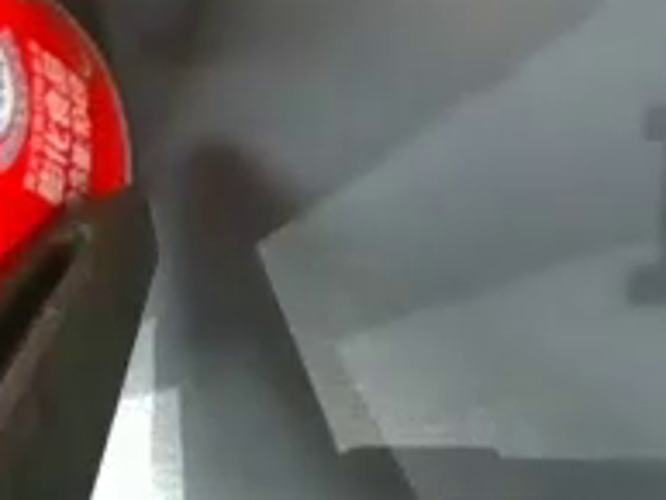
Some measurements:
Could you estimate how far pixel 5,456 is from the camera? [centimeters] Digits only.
9.2
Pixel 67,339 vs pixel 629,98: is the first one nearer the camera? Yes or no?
Yes
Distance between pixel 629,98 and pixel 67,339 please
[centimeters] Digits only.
8.3
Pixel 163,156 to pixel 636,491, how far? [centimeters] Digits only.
8.1
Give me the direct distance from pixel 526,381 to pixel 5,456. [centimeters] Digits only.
7.8
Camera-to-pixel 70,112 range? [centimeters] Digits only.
15.1
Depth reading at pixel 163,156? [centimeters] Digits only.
16.7
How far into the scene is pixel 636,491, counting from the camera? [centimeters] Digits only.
14.6
